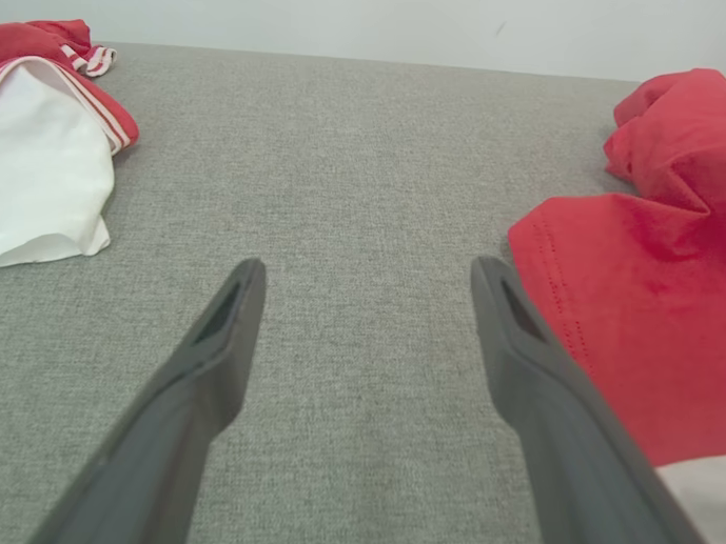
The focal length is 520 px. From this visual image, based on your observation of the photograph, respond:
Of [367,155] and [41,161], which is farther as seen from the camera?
[367,155]

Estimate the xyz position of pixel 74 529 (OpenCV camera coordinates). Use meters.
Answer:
(-0.033, 0.029, 0.057)

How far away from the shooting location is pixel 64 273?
210 mm

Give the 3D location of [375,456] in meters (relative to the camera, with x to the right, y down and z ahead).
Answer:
(0.005, 0.062, 0.172)

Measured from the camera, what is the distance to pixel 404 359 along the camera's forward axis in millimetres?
197

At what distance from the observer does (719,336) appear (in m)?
0.210

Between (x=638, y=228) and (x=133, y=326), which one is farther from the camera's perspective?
(x=638, y=228)

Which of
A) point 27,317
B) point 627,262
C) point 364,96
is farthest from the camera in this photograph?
point 364,96

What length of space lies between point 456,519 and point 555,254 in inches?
4.66

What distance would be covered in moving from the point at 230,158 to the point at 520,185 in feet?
0.531

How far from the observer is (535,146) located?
32.1 centimetres

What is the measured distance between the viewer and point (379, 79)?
1.315ft

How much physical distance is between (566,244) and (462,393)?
0.277ft

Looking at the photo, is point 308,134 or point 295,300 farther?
point 308,134

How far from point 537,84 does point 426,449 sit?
1.170ft

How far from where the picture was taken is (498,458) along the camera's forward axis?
173 mm

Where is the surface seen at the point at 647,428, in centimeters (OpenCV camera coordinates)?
(9.8, 5.4, 17.4)

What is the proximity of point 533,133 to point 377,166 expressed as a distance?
12.6 centimetres

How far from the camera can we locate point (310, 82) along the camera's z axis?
1.234 ft

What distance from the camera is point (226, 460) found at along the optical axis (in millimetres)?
166

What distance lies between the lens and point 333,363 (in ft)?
0.632

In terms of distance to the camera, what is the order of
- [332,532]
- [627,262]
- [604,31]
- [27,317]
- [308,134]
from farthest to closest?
1. [604,31]
2. [308,134]
3. [627,262]
4. [27,317]
5. [332,532]

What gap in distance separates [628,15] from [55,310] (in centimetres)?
70.6
